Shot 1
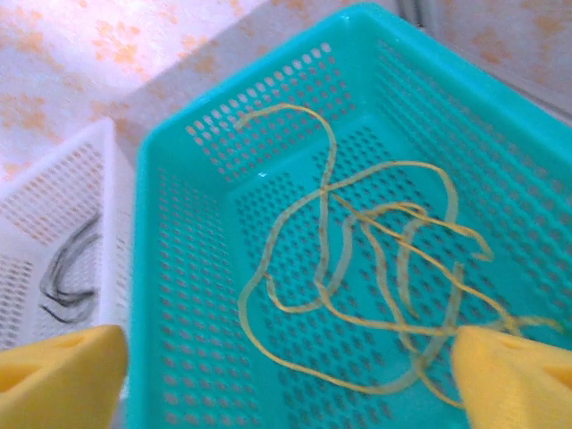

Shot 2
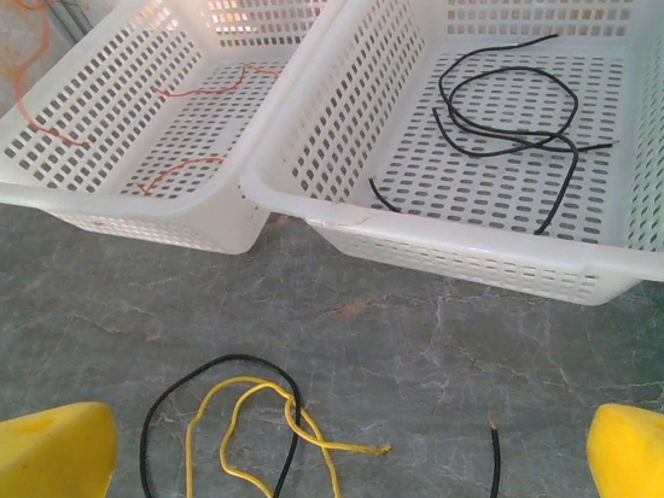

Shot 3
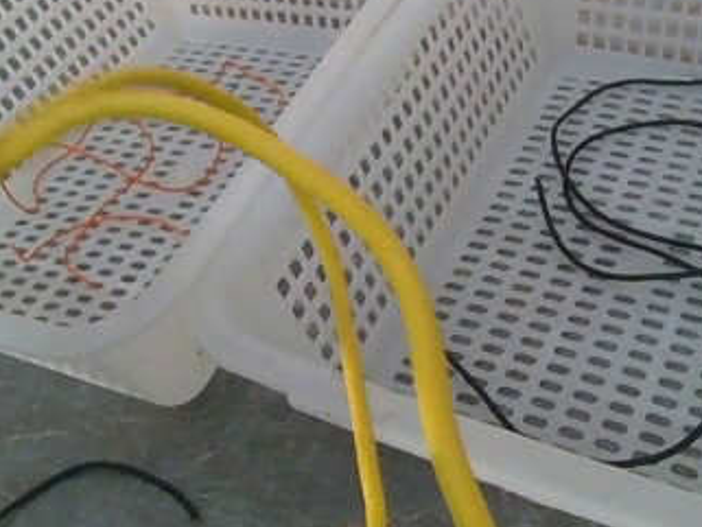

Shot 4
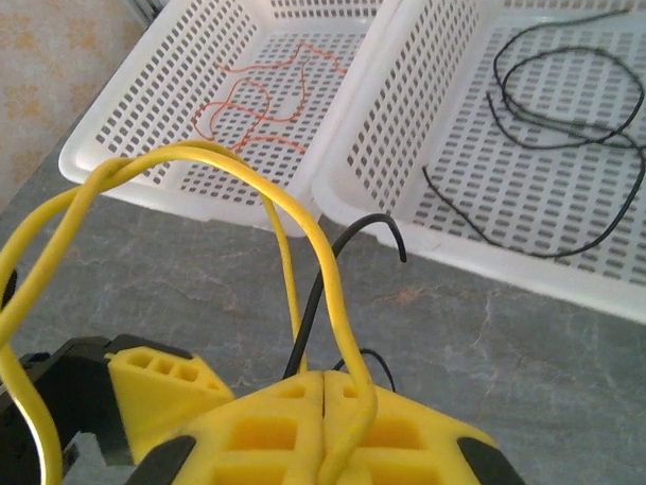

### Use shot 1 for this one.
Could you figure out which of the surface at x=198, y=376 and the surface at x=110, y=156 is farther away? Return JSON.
{"answer": "surface at x=110, y=156"}

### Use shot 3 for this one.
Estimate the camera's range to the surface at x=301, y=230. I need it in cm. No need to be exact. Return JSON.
{"answer_cm": 35}

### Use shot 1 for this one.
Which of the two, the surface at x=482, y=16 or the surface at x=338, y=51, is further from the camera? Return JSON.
{"answer": "surface at x=482, y=16"}

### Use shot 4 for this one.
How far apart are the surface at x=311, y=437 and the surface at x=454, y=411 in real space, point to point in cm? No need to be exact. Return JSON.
{"answer_cm": 25}

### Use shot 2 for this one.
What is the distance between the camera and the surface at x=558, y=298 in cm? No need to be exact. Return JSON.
{"answer_cm": 29}

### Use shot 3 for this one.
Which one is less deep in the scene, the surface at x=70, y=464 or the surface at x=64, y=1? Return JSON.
{"answer": "surface at x=70, y=464"}

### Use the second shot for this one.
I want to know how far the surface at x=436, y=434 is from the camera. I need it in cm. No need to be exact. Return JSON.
{"answer_cm": 28}

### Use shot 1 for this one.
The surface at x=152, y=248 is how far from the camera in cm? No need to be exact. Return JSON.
{"answer_cm": 26}

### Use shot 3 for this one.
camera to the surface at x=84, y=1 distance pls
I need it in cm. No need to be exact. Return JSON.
{"answer_cm": 56}

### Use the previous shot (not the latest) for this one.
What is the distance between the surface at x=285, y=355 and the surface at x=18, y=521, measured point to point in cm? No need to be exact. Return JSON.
{"answer_cm": 18}

